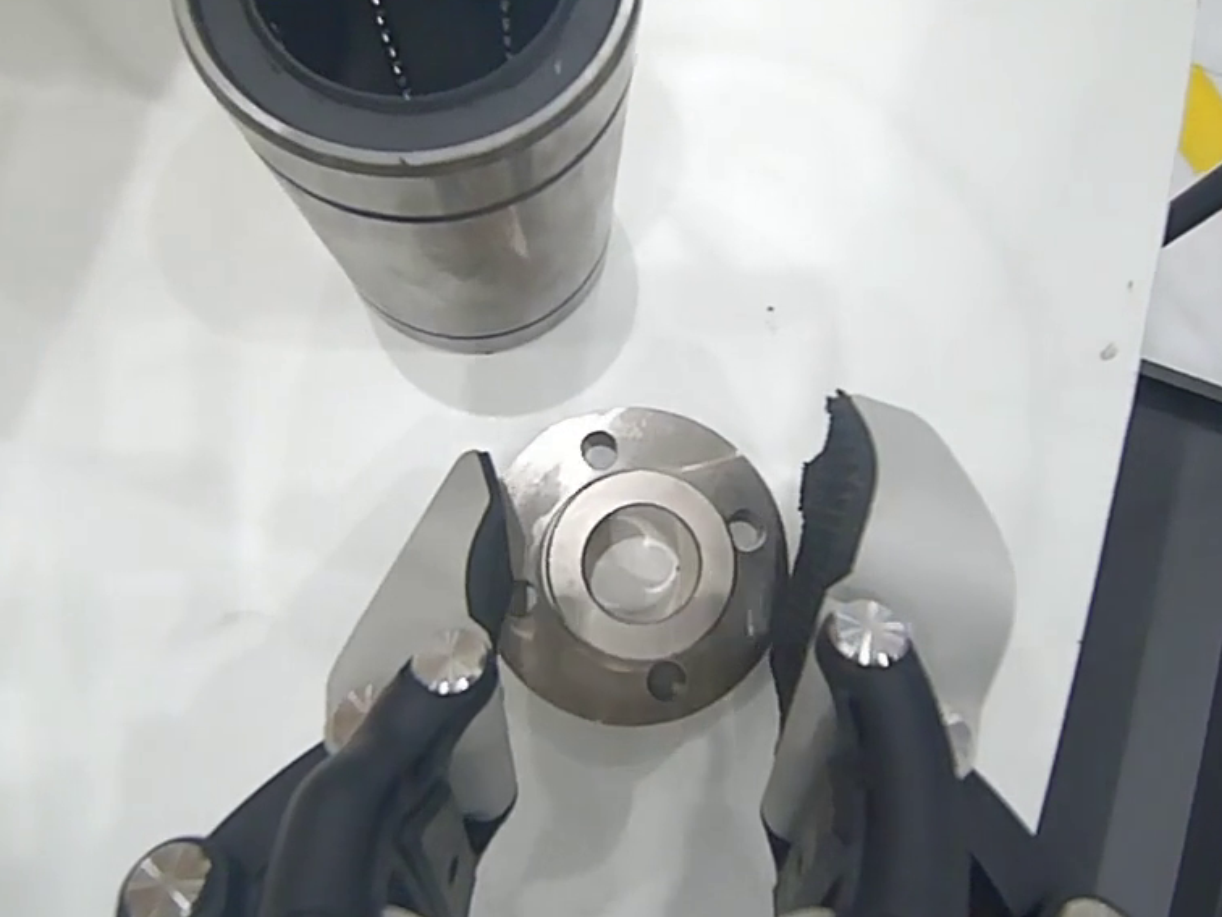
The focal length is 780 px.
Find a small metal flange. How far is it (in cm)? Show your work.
Pixel: (645, 531)
Edge pixels: (642, 724), (645, 410)
Apparent size = sqrt((645 - 642)^2 + (724 - 410)^2) = 314 px
Physical size ≈ 5.2 cm
Distance = focal length * physical size / apparent size = 780 * 5.2 / 314 = 12.9 cm
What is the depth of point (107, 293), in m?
0.147
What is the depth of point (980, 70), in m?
0.161
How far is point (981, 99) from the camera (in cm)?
16.1
